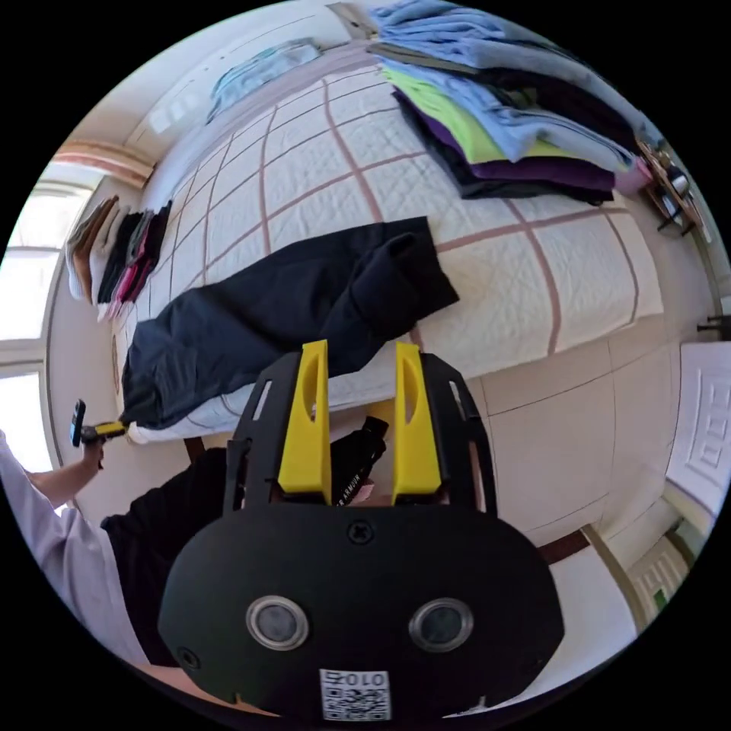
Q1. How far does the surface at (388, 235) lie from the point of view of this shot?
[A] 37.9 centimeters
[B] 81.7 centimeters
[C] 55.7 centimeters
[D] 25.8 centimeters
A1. D

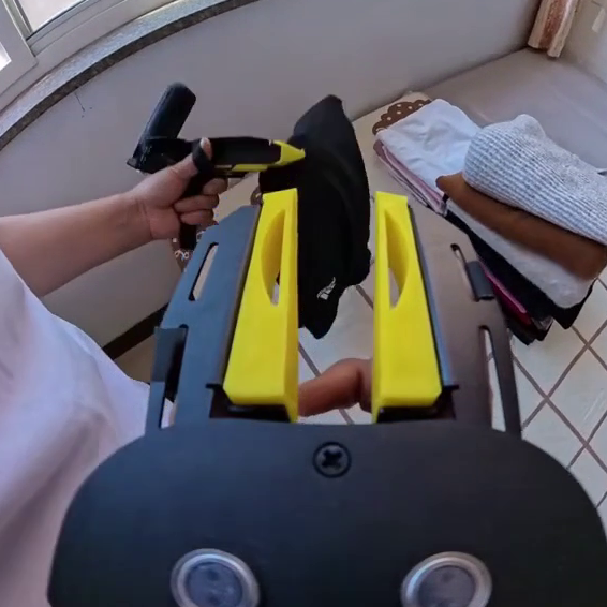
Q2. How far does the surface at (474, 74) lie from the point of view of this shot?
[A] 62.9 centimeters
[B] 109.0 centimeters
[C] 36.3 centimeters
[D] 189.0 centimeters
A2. B

